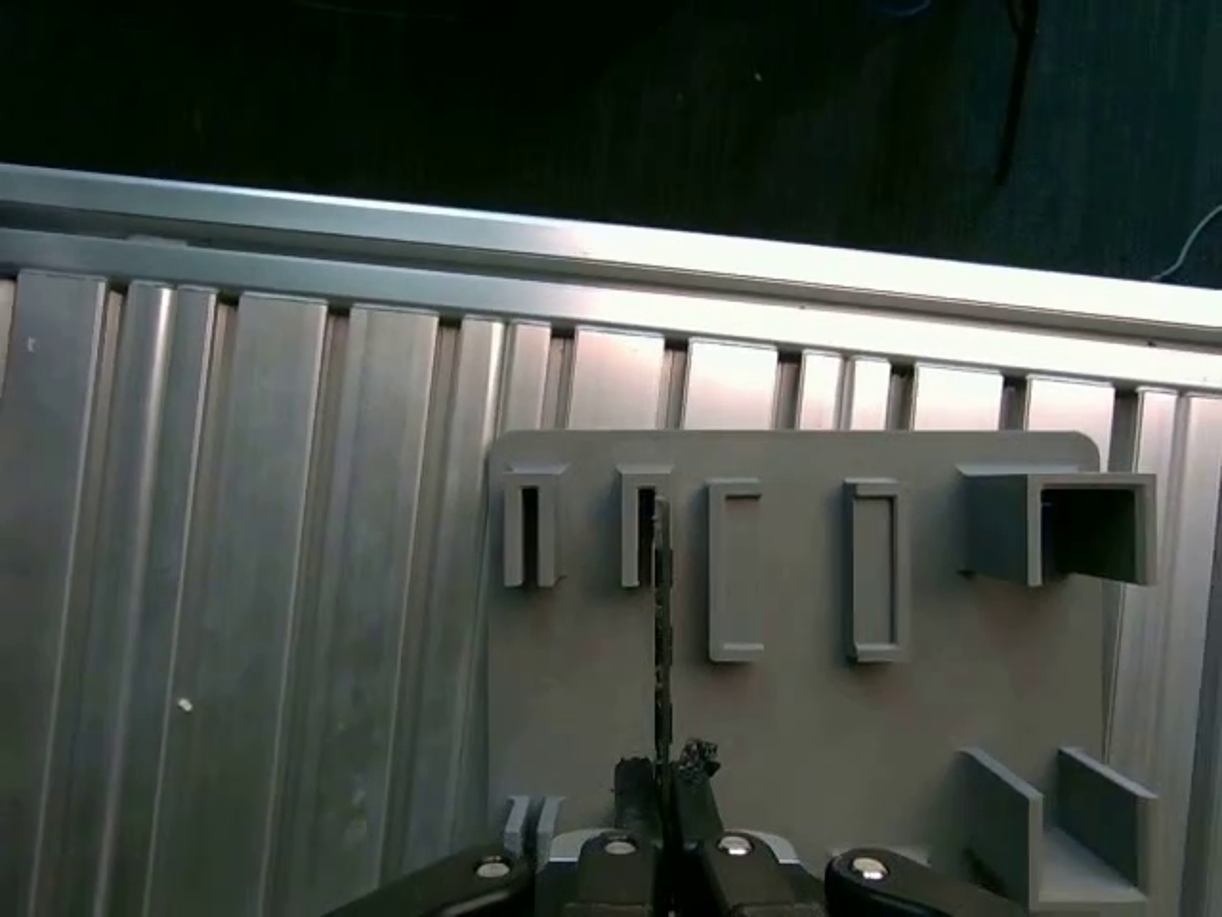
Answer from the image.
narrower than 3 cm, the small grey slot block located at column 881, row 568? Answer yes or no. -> yes
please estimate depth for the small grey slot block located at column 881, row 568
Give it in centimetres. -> 24.4 cm
